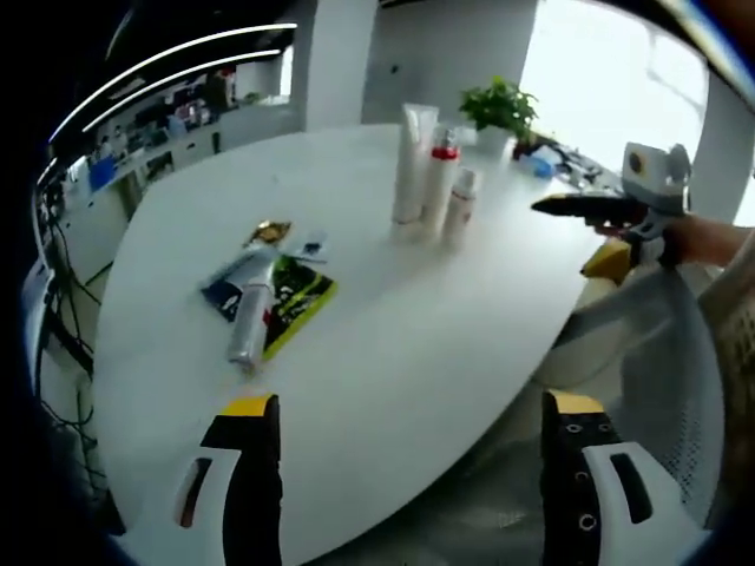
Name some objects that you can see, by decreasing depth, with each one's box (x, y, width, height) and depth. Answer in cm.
- green potted plant: [459, 75, 78, 82]; 74.8 cm
- gold foil wrapper: [244, 221, 47, 24]; 33.1 cm
- white red bottle: [441, 167, 39, 82]; 29.8 cm
- white red bottle: [420, 127, 40, 110]; 29.0 cm
- white squeeze tube: [392, 104, 46, 138]; 23.2 cm
- white squeeze tube: [226, 261, 49, 112]; 17.6 cm

